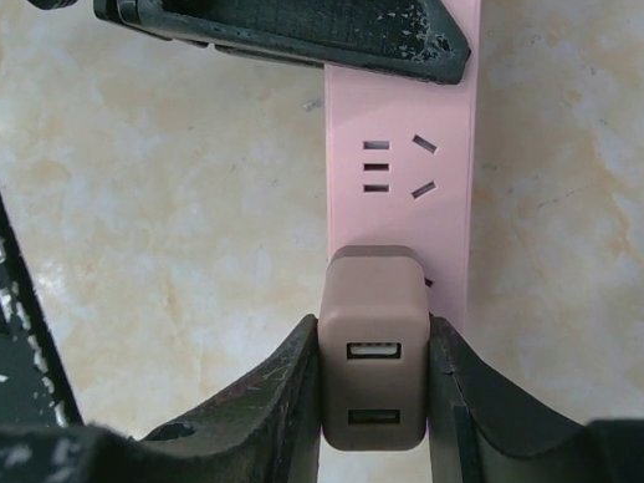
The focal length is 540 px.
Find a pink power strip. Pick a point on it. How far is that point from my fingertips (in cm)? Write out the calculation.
Where the fingertips would meet: at (381, 325), depth ~ 14.9 cm
Pink power strip: at (400, 122), depth ~ 15.2 cm
Ahead = object depth - fingertip depth = 15.2 - 14.9 = 0.3 cm
Right of the fingertips ~ 0.5 cm
Down from the fingertips ~ -5.7 cm
Total distance = sqrt(ahead**2 + right**2 + down**2) = sqrt(0.3**2 + 0.5**2 + (-5.7)**2) = 5.7 cm
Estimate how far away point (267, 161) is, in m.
0.25
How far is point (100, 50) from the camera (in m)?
0.27
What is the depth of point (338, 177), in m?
0.15
